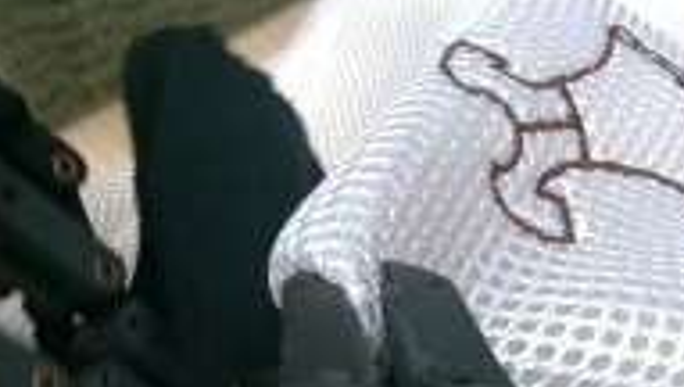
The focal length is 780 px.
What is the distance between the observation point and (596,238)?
17.7cm

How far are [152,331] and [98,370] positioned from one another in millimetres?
14

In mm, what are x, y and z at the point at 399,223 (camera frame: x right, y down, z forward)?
(10, 6, 146)

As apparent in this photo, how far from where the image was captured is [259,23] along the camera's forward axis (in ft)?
1.127

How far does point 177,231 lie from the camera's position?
0.523ft

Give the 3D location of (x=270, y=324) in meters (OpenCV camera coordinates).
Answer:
(-0.015, 0.026, 0.154)

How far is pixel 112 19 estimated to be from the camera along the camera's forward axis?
0.290 m

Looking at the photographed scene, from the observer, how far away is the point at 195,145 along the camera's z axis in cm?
16.5

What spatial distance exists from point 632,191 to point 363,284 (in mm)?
106

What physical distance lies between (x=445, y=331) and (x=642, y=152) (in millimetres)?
134

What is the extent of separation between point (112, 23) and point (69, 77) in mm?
26

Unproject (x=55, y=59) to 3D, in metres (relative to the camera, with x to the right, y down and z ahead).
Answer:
(-0.105, -0.049, 0.284)

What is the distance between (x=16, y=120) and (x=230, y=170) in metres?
0.048

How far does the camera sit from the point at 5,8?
0.259 meters

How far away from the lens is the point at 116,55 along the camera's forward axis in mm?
303

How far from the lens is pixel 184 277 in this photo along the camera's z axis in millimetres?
158

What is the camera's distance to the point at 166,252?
16.0 cm

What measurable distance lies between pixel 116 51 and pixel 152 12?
0.067 ft
